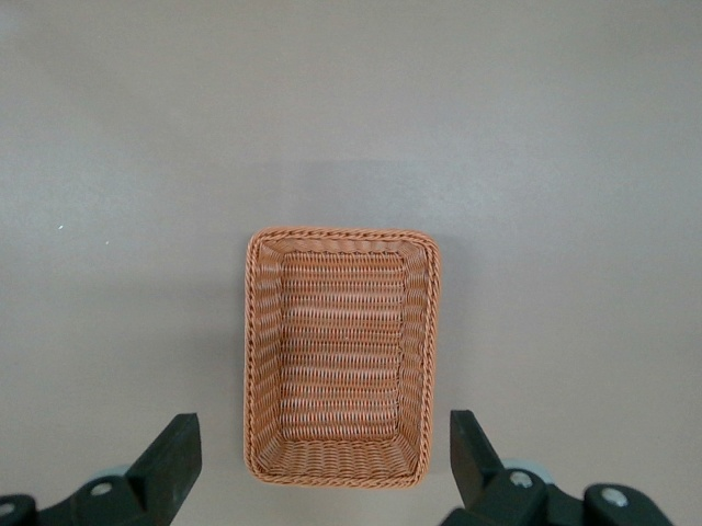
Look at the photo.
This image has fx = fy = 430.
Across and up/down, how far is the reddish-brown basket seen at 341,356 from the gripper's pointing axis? left: 0.2 cm / down: 12.0 cm
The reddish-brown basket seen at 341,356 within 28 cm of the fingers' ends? no
